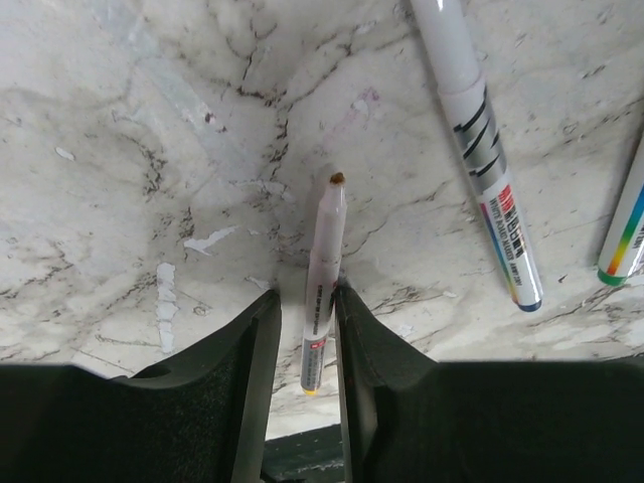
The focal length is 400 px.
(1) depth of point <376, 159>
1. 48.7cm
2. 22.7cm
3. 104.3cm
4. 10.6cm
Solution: 4
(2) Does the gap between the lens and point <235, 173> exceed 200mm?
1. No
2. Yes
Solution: 1
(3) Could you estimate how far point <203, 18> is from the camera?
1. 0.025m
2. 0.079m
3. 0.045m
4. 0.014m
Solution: 2
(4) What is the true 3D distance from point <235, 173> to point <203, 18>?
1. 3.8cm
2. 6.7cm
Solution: 1
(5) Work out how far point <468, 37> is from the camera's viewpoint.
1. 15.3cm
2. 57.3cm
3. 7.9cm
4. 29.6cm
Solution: 3
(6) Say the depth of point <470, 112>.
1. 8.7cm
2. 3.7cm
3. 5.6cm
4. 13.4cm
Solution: 1
